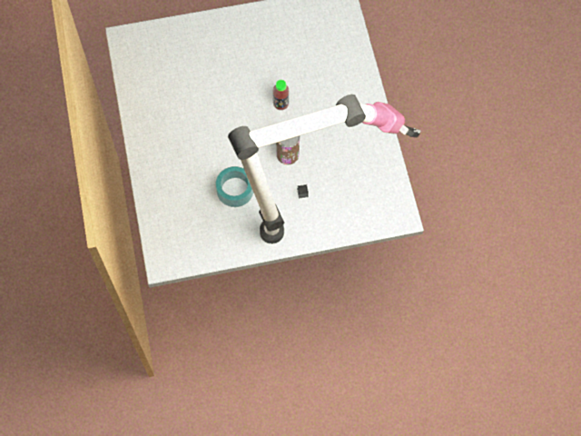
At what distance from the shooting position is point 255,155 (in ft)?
7.855

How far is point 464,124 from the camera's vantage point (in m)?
4.054

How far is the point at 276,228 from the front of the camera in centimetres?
280.8

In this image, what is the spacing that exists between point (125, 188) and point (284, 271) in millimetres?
684

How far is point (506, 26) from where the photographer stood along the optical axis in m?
4.230

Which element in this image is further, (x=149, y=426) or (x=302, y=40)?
(x=149, y=426)

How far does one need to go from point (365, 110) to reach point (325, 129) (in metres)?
0.608

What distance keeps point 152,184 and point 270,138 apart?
0.717 metres

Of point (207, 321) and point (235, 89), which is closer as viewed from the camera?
point (235, 89)

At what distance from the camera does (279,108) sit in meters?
3.048

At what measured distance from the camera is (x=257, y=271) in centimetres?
381.3

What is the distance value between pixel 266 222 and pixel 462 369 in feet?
4.045

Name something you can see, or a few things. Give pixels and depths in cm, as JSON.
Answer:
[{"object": "can", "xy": [288, 151], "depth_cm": 290.2}]

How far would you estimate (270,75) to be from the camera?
10.179 feet

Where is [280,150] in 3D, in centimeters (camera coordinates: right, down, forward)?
(-2.9, -18.9, 291.6)

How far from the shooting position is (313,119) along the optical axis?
2.369m

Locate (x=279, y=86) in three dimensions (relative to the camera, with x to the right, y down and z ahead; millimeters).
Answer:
(-32, -372, 2960)

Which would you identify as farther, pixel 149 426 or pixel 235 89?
pixel 149 426
